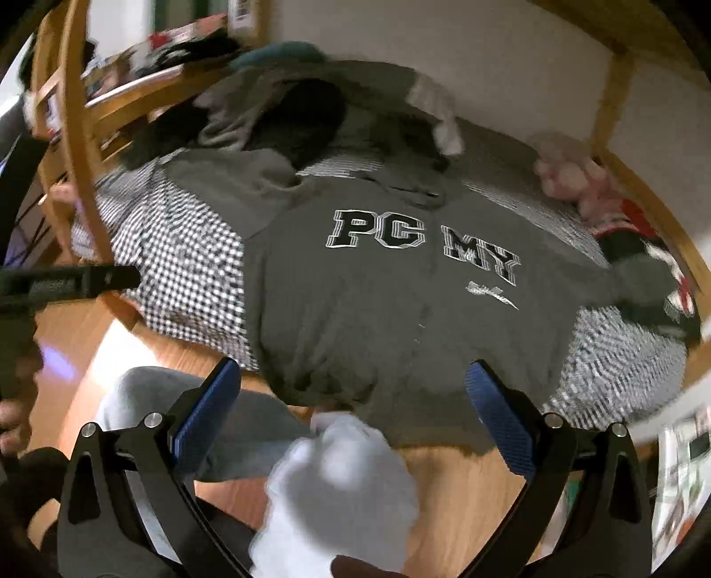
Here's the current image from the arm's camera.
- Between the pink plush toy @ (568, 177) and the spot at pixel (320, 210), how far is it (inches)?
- about 32.6 in
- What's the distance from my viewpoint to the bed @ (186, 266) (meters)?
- about 0.425 m
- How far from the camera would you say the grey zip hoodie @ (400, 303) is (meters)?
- about 0.404 m
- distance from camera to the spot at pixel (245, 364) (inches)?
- about 18.9 in
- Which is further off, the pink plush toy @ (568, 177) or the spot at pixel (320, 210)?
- the pink plush toy @ (568, 177)
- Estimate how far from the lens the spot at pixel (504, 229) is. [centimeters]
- about 50.1 cm
